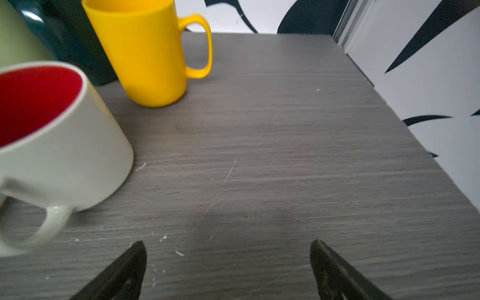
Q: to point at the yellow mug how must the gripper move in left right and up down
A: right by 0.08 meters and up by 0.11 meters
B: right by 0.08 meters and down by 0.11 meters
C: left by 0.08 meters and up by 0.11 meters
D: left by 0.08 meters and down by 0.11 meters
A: C
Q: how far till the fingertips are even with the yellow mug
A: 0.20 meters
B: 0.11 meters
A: B
